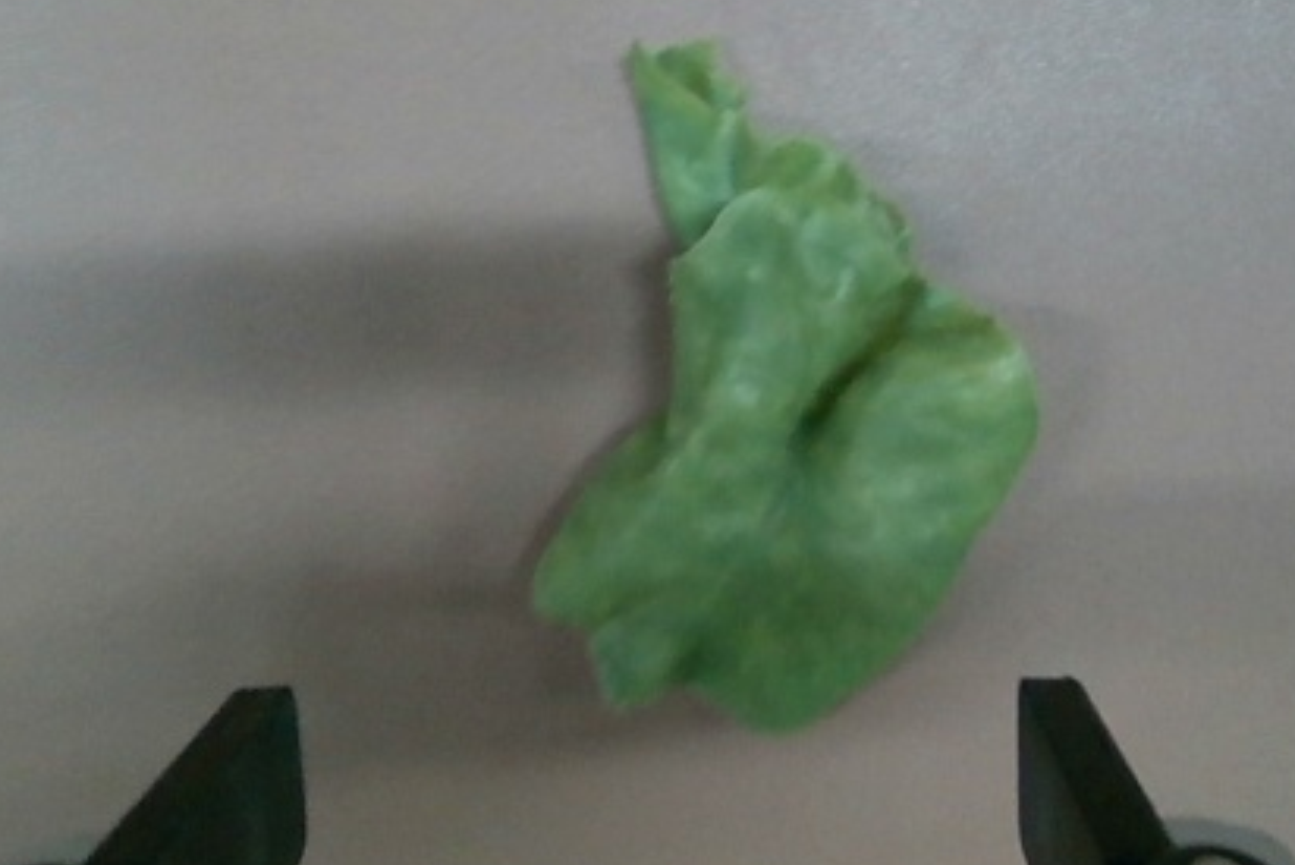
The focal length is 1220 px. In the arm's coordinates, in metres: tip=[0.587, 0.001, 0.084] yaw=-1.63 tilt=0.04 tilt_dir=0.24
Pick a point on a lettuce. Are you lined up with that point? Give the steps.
Lettuce: pixel (799, 485)
Going straight down, the gripper lands at: (685, 560)
Gap right in the picture ≈ 0.021 m
Gap up in the picture ≈ 0.012 m
Picture right, in the arm's axes = (cos(yaw), sin(yaw)) = (cos(-1.63), sin(-1.63)) = (-0.059, -0.998)
Picture up, in the arm's axes = (-sin(yaw), cos(yaw)) = (0.998, -0.059)
Move = gap right × picture right + gap up × picture up = 0.021 × (-0.059, -0.998) + 0.012 × (0.998, -0.059) = (0.011, -0.022) m
Goal = tip + move = (0.587, 0.001) + (0.011, -0.022) = (0.598, -0.021) m
Length of the move = √(0.011² + (-0.022)²) = 0.025 m
Lined up (within 0.02 m)? 0.025 ≥ 0.02, so no
